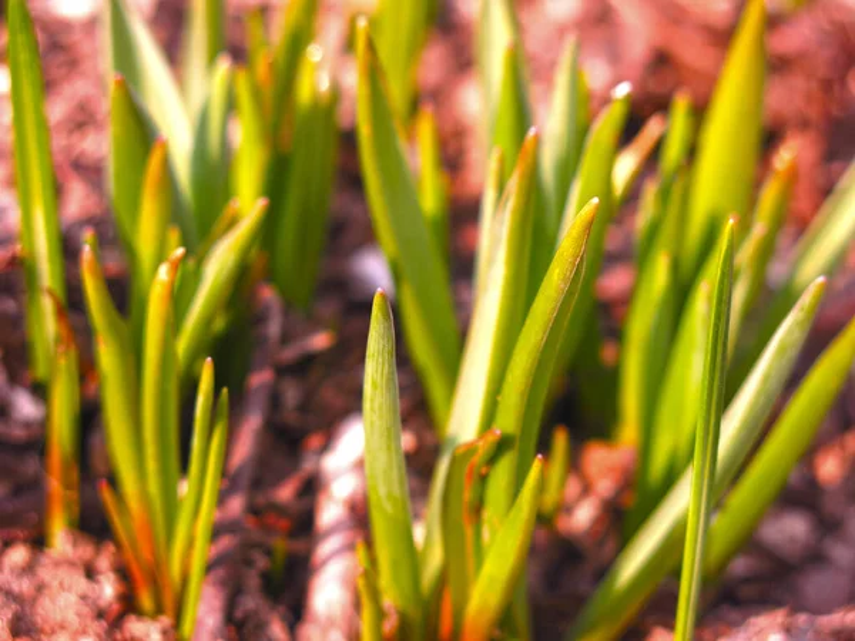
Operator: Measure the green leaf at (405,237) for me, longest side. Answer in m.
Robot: 0.080 metres
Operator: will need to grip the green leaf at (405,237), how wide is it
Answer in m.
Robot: 0.009 metres
